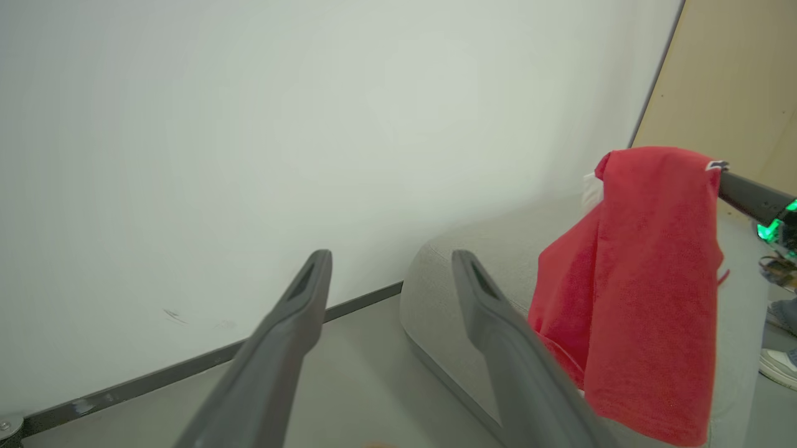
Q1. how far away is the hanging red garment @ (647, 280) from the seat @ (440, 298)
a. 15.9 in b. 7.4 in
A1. a.

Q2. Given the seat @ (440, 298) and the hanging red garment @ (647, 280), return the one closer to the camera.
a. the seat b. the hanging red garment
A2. b.

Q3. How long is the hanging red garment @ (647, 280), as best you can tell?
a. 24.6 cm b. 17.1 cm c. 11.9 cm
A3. a.

